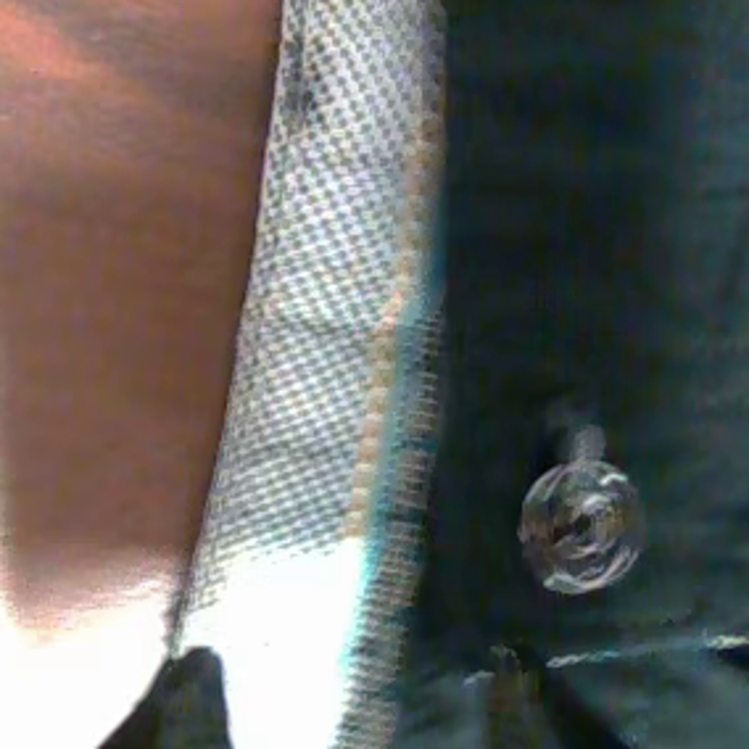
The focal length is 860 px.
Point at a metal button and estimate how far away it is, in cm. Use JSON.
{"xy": [584, 520], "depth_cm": 12.1}
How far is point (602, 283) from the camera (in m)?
0.116
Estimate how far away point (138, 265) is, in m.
0.105
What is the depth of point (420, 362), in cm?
11.2
